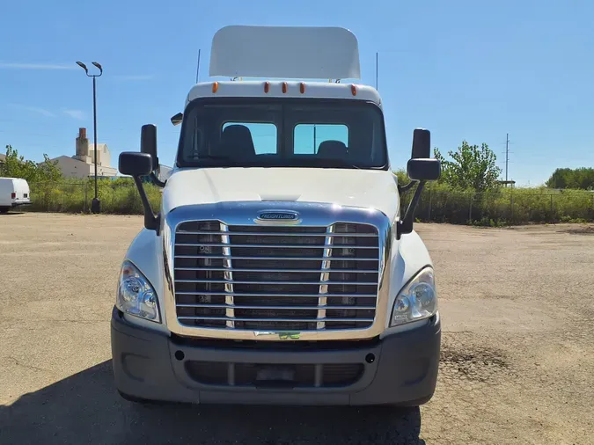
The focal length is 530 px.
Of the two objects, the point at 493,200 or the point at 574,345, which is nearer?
the point at 574,345

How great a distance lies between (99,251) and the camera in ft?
41.9

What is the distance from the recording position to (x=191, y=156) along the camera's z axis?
4.78 metres

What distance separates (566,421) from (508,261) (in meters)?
8.75

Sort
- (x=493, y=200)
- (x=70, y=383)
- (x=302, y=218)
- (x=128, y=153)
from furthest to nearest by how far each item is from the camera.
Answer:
(x=493, y=200) → (x=70, y=383) → (x=128, y=153) → (x=302, y=218)

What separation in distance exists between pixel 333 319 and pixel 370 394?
0.51 meters

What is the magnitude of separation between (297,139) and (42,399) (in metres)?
3.08

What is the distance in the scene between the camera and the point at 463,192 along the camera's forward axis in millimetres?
29359

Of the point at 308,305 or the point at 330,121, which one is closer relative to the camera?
the point at 308,305

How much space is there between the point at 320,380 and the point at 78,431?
6.03 feet

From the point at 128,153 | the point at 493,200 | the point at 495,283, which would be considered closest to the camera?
the point at 128,153

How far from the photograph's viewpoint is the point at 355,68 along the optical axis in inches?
255

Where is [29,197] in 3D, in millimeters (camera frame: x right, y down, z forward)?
(-13968, -1309, 27547)

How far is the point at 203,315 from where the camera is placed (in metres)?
3.34

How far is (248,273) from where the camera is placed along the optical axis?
3.34m

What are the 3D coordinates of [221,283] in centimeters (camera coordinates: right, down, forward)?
(-48, 39, 333)

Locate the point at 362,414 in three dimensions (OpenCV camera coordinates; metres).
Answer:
(0.50, 1.47, 4.05)

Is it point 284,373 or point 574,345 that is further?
point 574,345

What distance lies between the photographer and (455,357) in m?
5.39

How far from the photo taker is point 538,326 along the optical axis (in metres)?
6.59

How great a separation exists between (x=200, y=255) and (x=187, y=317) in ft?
1.30

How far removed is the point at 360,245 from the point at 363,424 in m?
1.49

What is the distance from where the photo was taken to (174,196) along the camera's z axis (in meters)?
3.68
